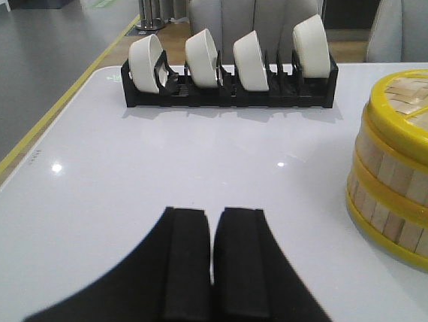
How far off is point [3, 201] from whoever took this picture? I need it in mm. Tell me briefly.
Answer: Point [3, 201] is at a depth of 506 mm.
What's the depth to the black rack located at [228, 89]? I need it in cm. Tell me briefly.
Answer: The black rack located at [228, 89] has a depth from the camera of 71.8 cm.
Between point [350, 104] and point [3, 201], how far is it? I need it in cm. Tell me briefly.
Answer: The segment joining point [3, 201] and point [350, 104] has a length of 61.1 cm.
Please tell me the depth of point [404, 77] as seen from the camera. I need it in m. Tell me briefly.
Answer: From where the picture was taken, point [404, 77] is about 0.444 m away.
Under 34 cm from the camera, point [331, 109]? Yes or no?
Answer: no
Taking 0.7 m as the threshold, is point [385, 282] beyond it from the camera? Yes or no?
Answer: no
